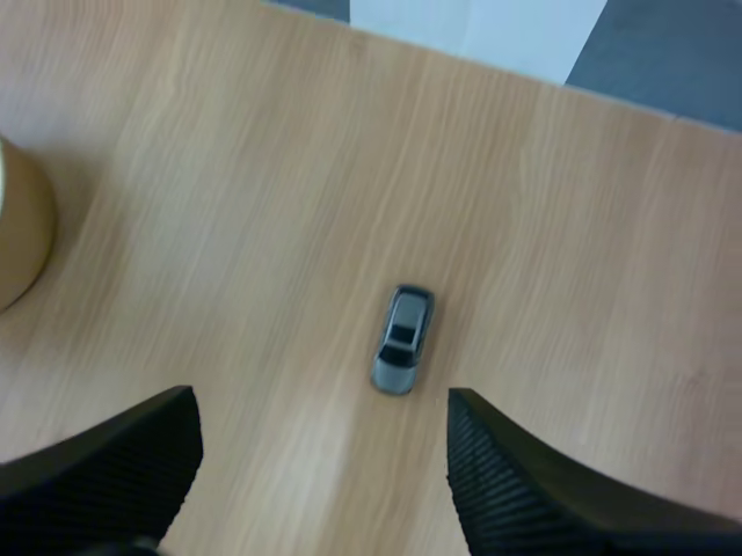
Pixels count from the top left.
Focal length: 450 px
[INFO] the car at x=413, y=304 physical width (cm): 2.5
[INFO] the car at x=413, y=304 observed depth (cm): 27.0
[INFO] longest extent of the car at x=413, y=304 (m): 0.066
